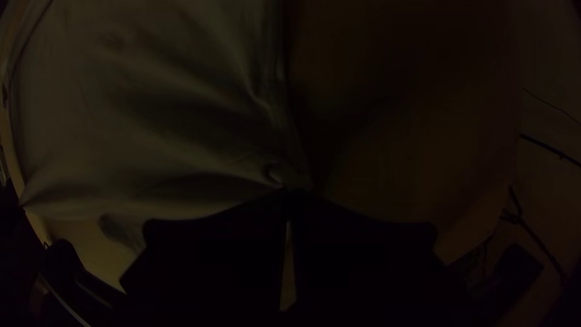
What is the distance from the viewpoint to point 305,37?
11.5 centimetres

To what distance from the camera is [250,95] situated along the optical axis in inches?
4.27

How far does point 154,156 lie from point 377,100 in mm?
158

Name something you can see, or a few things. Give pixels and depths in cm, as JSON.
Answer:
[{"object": "shirt", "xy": [152, 121], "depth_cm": 12.5}]

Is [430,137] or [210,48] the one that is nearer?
[210,48]

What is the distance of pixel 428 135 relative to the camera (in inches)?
5.39

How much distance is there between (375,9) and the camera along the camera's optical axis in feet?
0.360

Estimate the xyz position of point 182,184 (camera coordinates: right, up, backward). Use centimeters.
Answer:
(-7.1, -3.1, -12.2)

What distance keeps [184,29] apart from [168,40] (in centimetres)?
1.4

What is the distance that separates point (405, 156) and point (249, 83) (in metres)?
0.123

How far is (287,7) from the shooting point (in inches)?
4.26

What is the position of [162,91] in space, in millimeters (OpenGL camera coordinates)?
(-87, 32, -121)

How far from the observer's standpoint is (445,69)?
0.400 ft

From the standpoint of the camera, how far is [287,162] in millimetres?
118

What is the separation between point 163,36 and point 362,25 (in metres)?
0.132

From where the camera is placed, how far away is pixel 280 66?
0.113 m

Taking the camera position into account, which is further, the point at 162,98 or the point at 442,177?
the point at 442,177

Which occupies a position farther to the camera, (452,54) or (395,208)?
(395,208)
